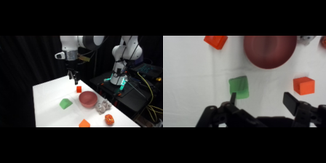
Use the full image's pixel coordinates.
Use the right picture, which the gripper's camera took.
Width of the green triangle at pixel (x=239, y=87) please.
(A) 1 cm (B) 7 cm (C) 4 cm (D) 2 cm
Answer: (B)
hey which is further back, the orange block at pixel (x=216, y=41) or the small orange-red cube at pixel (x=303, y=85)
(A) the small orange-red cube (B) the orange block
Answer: (A)
